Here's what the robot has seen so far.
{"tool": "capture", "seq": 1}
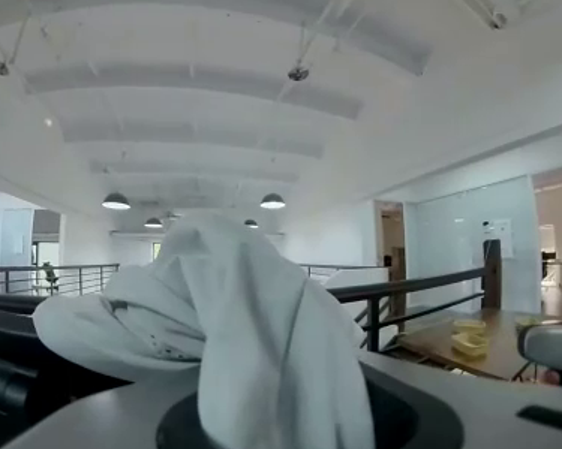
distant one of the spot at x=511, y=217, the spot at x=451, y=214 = spot at x=451, y=214
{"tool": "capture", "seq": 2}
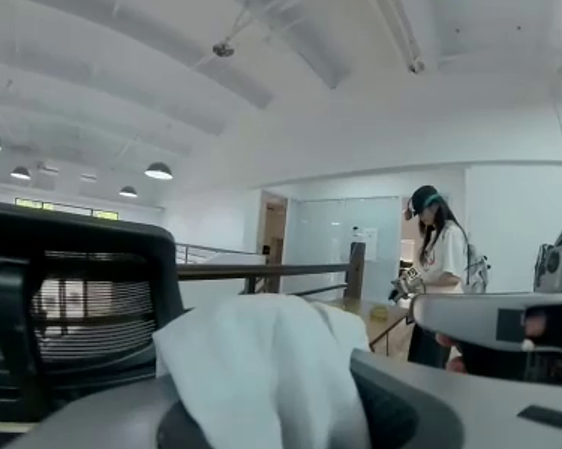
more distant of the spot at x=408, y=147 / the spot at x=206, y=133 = spot at x=206, y=133
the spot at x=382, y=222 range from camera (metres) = 4.10
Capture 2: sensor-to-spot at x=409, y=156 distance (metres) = 2.36
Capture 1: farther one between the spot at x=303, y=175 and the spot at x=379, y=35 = spot at x=303, y=175
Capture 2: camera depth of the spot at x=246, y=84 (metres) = 3.46
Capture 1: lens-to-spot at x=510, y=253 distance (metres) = 2.60
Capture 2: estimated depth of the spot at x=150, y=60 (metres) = 2.87
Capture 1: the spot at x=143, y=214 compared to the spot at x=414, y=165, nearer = spot at x=414, y=165
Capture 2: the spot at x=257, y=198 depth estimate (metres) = 4.73
